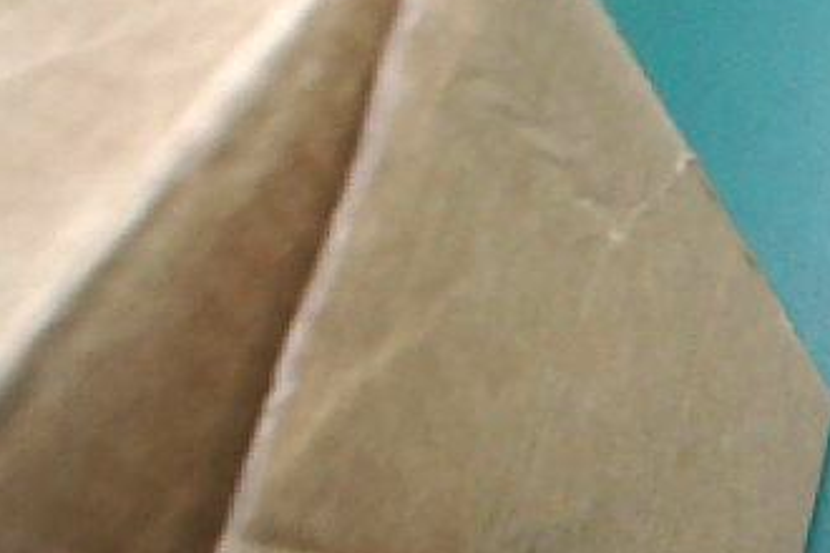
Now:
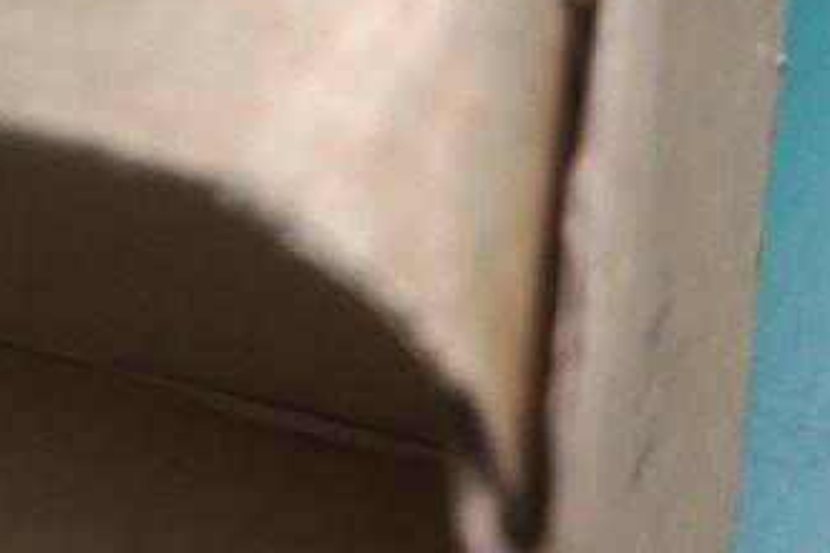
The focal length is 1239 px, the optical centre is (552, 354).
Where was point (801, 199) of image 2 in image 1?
[712, 74]
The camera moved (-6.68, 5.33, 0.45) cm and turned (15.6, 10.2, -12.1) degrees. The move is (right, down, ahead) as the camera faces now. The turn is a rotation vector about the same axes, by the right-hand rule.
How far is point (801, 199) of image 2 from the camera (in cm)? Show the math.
Same point in image 1: (712, 74)
Lens distortion: small
With the camera's turn undone = (712, 74) rotated by (-15.6, -10.2, 12.1) degrees = (508, 431)
Parallax in x = 508 - 801 = -293 px
Pixels from centre = 508 - 552 = -44 px
Depth = (focal length * move right - pixels from centre * move ahead) / parallax = (1239 * (-6.68) - (-44) * 0.45) / (-293) = (-8276.52 - (-19.8)) / (-293) = -8256.72 / (-293) = 28.2 cm
